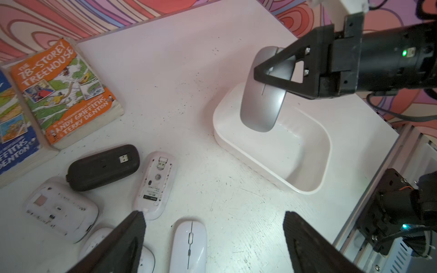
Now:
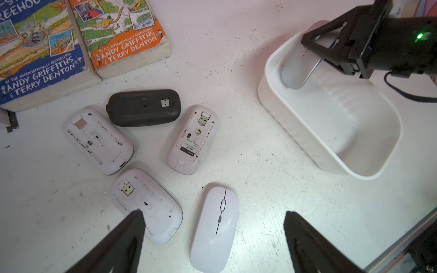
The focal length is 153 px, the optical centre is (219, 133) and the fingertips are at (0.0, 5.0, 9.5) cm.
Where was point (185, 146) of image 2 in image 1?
[147, 193]
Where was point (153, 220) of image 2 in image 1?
out of view
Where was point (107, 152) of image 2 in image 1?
[72, 220]
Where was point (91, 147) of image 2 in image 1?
[53, 221]
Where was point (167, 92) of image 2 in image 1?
[124, 148]
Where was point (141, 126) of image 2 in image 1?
[103, 185]
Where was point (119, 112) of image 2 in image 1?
[79, 179]
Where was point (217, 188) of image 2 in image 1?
[184, 224]
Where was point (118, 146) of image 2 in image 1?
[81, 211]
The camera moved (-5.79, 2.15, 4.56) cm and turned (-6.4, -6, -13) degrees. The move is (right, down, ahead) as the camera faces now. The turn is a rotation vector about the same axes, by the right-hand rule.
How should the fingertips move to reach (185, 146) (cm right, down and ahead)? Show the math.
Match in image 1: (147, 193)
Lens distortion: small
With the camera's turn undone = (147, 193) rotated by (6.4, 6, 13) degrees = (159, 158)
Shift in x = 159 − 185 = -26 px
Pixels from centre = 159 − 219 = -60 px
Depth = (focal length × move right − pixels from centre × move ahead) / shift = (153 × (-5.79) − (-60) × 4.56) / (-26) = (-885.87 − (-273.6)) / (-26) = -612.27 / (-26) = 23.5 cm
Right of the camera ≈ -5.2 cm
Down from the camera ≈ 1.8 cm
Offset = (right, down, depth) − fingertips = (-5.2, 1.8, 23.5) − (0.0, 5.0, 9.5) = (-5.2, -3.2, 14.0) cm
Between the fingers? no
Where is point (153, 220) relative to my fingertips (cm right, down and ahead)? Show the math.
Match in image 1: out of view, so can't triangulate
Estimated depth ≈ 21.2 cm
Right of the camera ≈ -9.1 cm
Down from the camera ≈ 11.3 cm
Offset = (right, down, depth) − fingertips = (-9.1, 11.3, 21.2) − (0.0, 5.0, 9.5) = (-9.1, 6.3, 11.7) cm
Between the fingers? no
